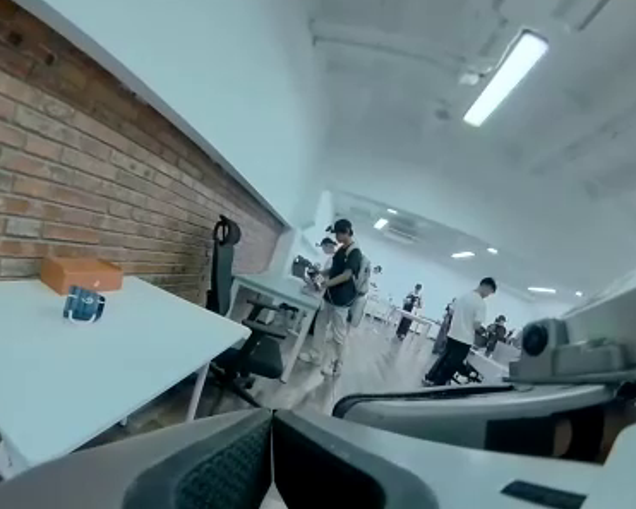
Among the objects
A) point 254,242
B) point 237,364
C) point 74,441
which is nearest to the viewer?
point 74,441

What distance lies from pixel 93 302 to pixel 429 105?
121.68 inches

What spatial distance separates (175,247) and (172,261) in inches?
3.05

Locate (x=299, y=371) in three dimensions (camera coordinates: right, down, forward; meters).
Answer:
(-0.165, 1.187, 2.464)

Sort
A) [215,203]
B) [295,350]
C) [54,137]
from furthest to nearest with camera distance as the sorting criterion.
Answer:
[295,350] > [215,203] > [54,137]

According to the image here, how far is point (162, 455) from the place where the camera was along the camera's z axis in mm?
55

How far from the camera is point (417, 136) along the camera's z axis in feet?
10.094

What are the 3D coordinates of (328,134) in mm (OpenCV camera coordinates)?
(165, -1556, 3283)

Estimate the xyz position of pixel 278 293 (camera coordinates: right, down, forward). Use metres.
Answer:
(-0.324, 0.328, 2.116)

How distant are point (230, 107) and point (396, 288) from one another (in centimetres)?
434.5

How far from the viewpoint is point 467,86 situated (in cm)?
194.7

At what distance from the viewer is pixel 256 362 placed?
130.5cm

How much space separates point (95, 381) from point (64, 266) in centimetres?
43.8

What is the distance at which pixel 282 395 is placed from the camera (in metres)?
1.869

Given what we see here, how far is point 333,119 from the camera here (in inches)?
125.27

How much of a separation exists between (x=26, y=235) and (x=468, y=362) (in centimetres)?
396.3

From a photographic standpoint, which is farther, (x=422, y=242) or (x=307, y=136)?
(x=422, y=242)

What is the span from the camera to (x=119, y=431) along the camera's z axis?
82.2 centimetres

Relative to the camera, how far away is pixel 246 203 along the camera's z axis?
1.969 metres

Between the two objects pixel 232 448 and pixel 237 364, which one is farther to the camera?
pixel 237 364

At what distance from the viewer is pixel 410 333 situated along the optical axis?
200.28 inches

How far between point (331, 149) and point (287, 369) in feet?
8.670

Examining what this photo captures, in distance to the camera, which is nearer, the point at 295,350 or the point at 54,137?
the point at 54,137
